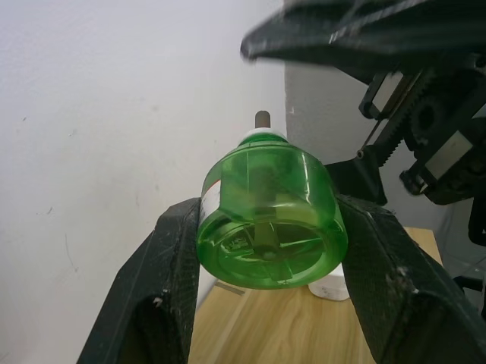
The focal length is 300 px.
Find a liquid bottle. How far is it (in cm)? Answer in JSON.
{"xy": [267, 220], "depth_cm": 7.3}
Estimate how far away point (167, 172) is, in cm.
31.9
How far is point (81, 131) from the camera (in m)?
0.23
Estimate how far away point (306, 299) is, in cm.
35.8
